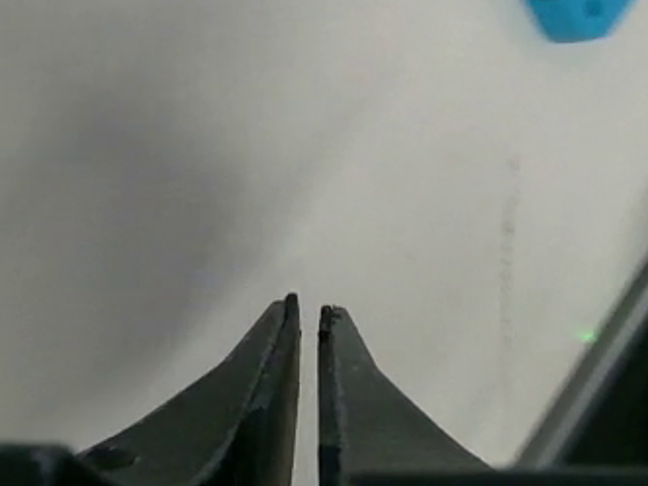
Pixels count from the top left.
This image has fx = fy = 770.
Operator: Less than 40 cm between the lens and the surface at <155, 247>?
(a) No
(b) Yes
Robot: (b) Yes
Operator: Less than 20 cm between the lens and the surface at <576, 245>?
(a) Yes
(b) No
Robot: (b) No
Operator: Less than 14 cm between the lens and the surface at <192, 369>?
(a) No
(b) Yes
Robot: (a) No
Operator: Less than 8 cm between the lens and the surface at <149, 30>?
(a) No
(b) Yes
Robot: (a) No
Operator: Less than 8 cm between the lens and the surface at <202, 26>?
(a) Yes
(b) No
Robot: (b) No
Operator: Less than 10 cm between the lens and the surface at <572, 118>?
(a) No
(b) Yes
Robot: (a) No
